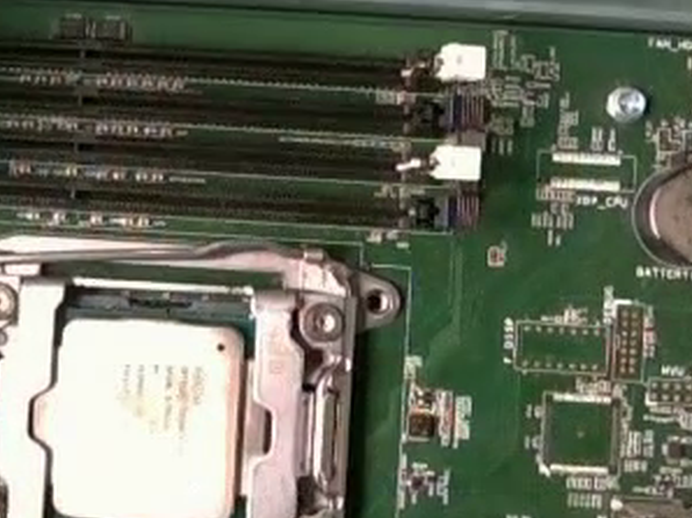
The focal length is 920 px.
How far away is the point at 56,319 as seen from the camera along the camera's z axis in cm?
18.9

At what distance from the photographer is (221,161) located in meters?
0.195

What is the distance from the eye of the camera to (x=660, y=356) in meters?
0.210

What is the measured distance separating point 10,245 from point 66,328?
0.023m

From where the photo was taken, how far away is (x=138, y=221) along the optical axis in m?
0.197

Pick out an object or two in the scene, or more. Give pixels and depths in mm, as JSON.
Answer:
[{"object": "green board", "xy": [597, 356], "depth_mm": 208}, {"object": "cpu cover", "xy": [296, 368], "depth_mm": 194}]

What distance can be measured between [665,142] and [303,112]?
3.16 inches

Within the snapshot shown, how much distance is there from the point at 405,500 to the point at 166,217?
0.080 metres

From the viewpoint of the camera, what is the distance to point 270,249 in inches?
7.75

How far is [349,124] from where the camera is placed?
199 millimetres

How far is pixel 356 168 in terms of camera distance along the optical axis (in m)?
0.197

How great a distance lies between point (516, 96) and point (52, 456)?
0.417 ft

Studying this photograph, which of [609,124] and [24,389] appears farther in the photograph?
[609,124]

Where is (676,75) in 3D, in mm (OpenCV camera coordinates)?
(72, -41, 212)

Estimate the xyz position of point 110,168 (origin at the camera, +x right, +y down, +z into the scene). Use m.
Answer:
(-0.052, -0.020, 0.197)

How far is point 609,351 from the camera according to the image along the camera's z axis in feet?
0.684
